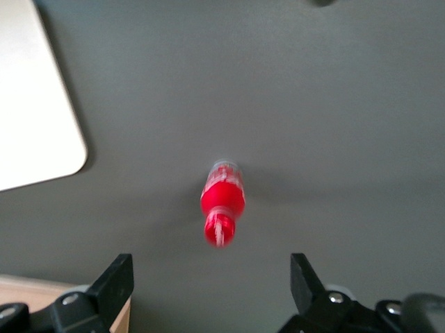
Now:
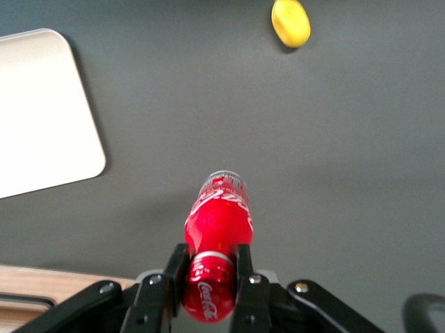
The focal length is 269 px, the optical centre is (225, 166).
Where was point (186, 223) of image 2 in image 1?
moved
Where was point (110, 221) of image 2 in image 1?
[96, 226]
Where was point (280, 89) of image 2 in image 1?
[311, 57]
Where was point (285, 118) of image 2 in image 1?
[317, 96]
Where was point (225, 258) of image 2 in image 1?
moved
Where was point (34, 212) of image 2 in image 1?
[8, 214]
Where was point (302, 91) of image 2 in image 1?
[341, 58]
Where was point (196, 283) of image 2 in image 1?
moved
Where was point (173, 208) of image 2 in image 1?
[171, 212]
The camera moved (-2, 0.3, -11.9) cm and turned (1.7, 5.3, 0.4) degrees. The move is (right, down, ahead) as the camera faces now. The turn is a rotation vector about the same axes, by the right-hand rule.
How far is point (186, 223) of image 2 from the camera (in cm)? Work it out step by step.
In image 1: it moved, so can't triangulate
Depth ≈ 18.4 cm
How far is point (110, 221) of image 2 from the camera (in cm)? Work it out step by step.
In image 1: (96, 226)
Lens distortion: small
Without the rotation = (96, 226) rotated by (-1.7, -5.3, -0.4) degrees = (63, 239)
Parallax in x = 63 - 110 = -47 px
Pixels from centre = 63 - 225 = -162 px
Depth = (focal length * move right - pixels from centre * move ahead) / parallax = (269 * (-2) - (-162) * (-11.9)) / (-47) = (-538 - 1927.8) / (-47) = -2465.8 / (-47) = 52.5 cm
